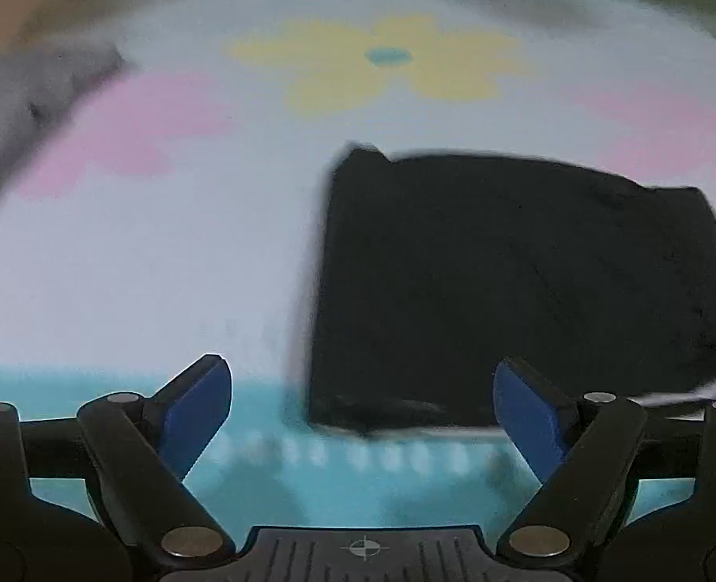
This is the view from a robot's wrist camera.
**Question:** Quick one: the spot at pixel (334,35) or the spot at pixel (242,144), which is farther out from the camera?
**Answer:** the spot at pixel (334,35)

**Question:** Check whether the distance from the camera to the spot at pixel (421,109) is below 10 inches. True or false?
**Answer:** false

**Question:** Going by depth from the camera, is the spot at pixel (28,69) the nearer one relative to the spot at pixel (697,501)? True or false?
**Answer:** false

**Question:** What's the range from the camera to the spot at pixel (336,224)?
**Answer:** 15.3 inches

